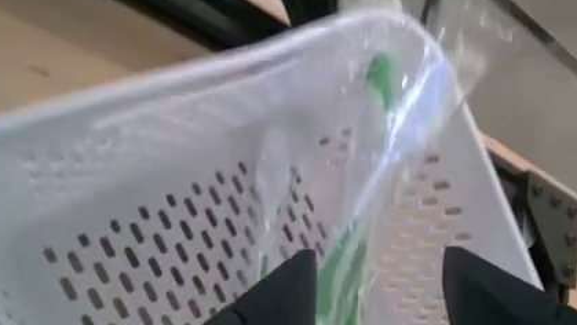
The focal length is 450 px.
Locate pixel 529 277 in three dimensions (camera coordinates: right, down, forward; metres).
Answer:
(0.084, 0.040, 0.145)

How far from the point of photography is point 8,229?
0.488ft

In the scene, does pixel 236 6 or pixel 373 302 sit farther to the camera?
pixel 373 302

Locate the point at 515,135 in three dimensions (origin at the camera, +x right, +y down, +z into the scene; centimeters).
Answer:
(89.6, -10.8, 167.4)

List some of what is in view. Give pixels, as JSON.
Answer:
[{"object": "green-handled toothbrush", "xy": [357, 249]}]

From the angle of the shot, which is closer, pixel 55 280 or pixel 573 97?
pixel 55 280

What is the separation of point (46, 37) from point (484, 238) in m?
0.169

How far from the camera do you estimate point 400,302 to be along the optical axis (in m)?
0.197

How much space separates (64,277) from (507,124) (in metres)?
1.774

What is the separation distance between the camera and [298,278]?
0.277 ft

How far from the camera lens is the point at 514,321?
65 mm

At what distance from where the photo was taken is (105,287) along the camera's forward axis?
161 mm

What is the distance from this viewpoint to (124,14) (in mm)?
180

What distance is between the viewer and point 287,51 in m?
0.112

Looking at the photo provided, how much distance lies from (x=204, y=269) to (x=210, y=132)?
0.053m

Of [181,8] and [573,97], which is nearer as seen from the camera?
[181,8]

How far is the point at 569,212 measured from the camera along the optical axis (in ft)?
0.879
